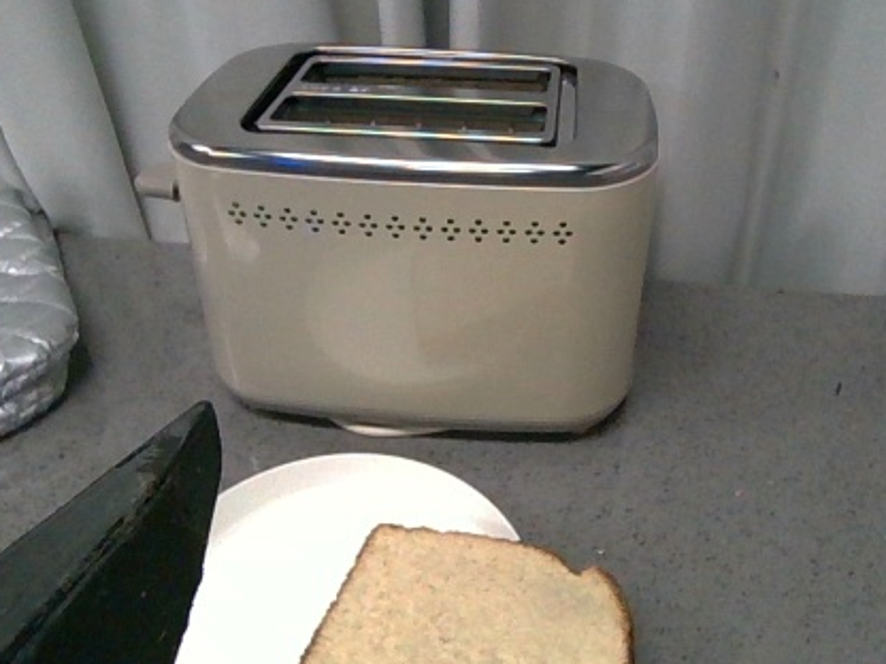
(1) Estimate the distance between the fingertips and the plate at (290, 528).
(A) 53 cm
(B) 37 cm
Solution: (B)
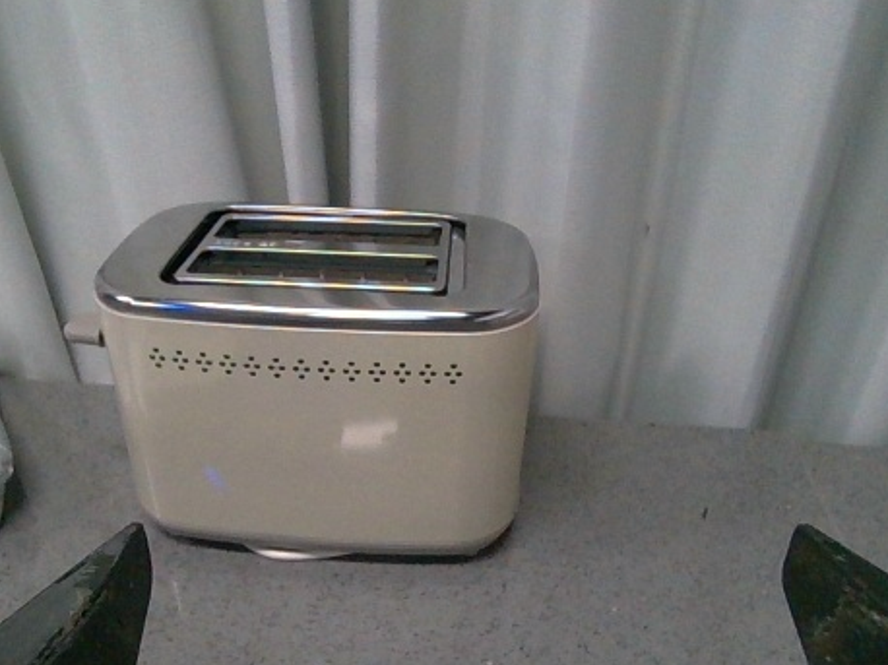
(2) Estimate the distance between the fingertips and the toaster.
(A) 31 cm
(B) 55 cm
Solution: (A)
